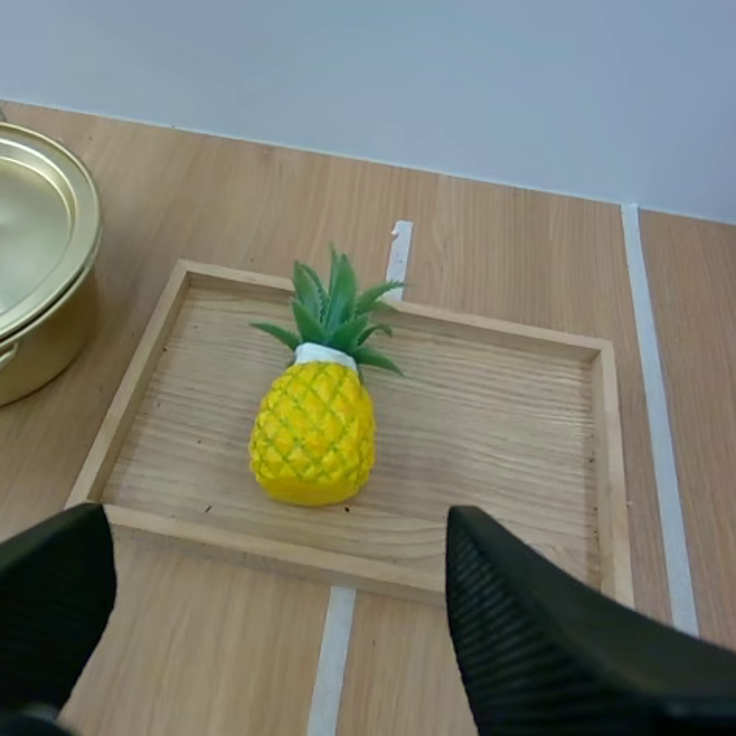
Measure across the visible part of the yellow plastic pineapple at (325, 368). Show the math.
Real size ~ 10.9 cm
Edge pixels: (322, 504), (328, 288)
Size in the image = sqrt((328 - 322)**2 + (504 - 288)**2) = 216 px
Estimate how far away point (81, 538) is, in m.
0.103
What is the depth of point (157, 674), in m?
0.260
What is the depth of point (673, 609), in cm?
29.0
